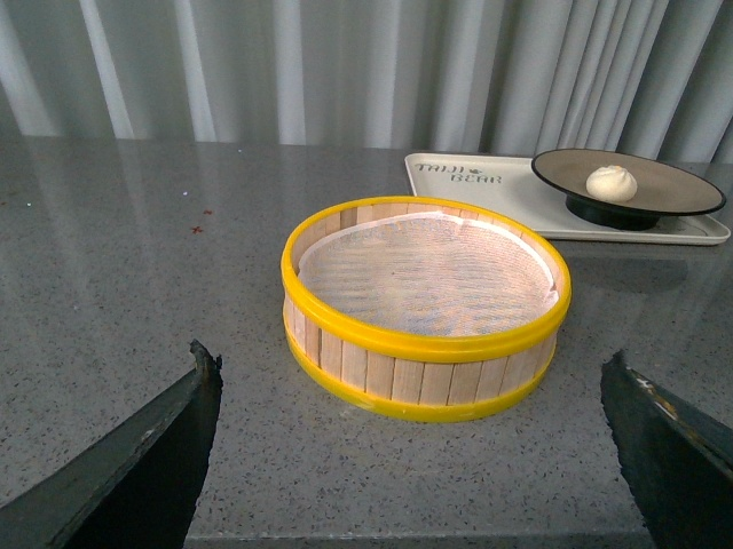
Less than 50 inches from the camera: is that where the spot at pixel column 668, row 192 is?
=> Yes.
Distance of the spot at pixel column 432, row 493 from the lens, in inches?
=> 9.9
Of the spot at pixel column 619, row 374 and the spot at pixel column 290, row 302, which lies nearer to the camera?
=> spot at pixel column 619, row 374
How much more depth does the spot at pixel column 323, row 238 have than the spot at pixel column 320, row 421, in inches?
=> 4.6
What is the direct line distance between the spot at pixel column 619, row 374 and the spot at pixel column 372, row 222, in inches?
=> 14.0
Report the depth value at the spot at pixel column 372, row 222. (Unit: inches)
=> 17.3
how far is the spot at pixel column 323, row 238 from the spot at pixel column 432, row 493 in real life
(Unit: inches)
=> 9.2
